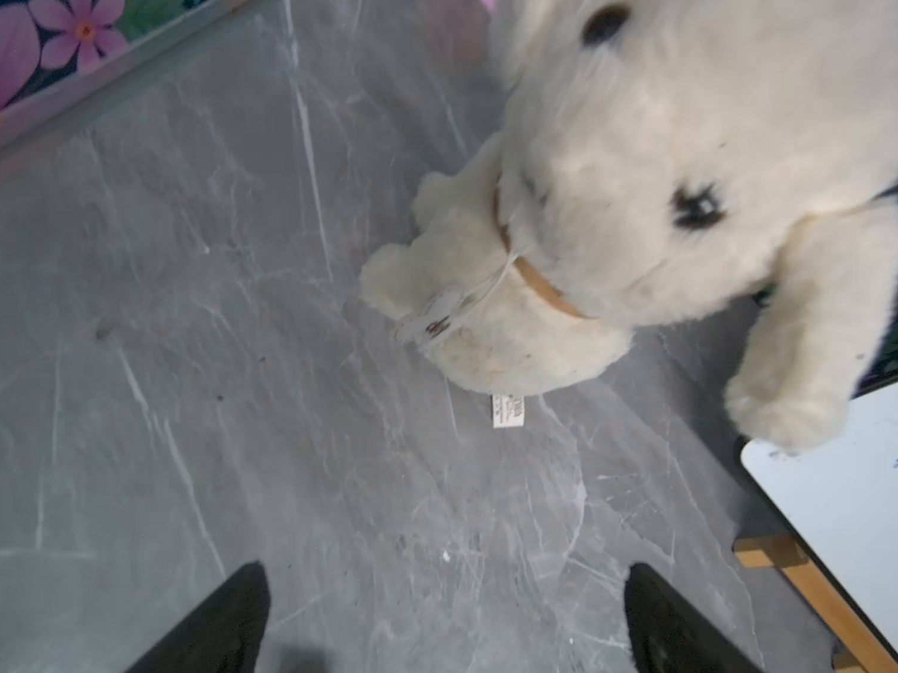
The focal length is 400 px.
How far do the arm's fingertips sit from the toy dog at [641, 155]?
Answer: 11.1 cm
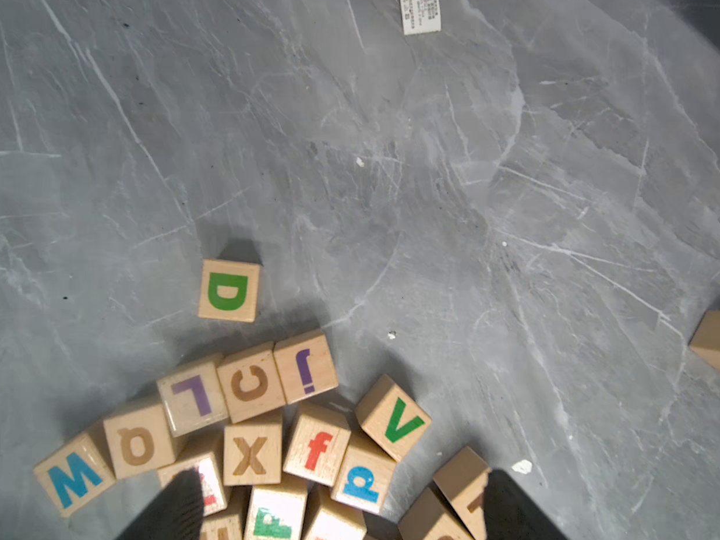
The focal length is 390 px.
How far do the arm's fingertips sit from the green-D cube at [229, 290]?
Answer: 13.1 cm
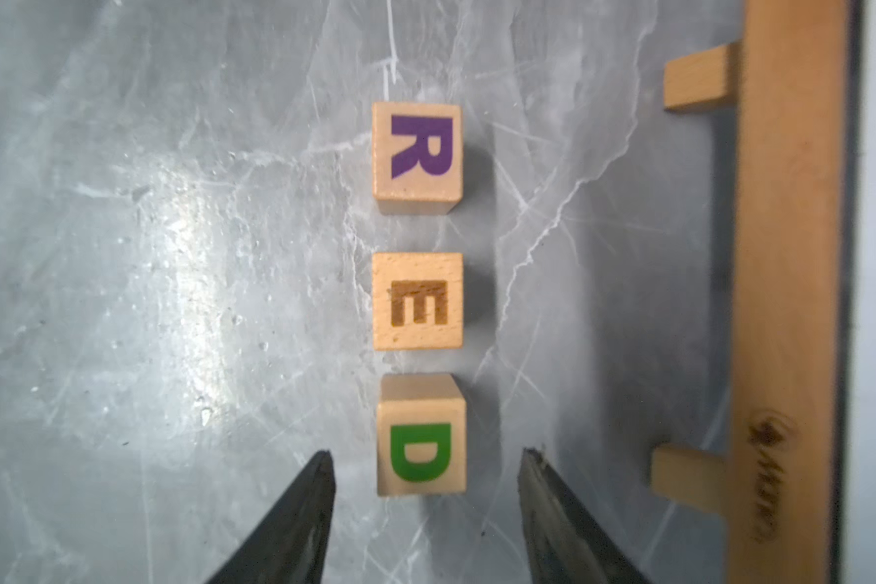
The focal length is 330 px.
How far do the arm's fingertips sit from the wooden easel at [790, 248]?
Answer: 12.0 cm
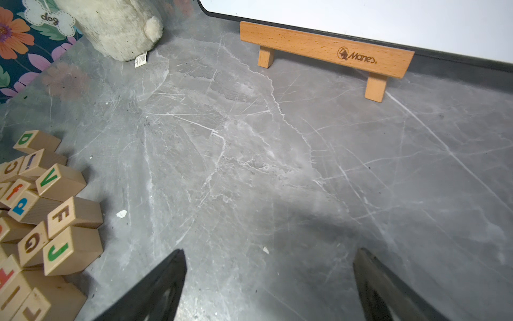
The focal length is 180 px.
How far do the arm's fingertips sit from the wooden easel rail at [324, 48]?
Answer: 18.6 cm
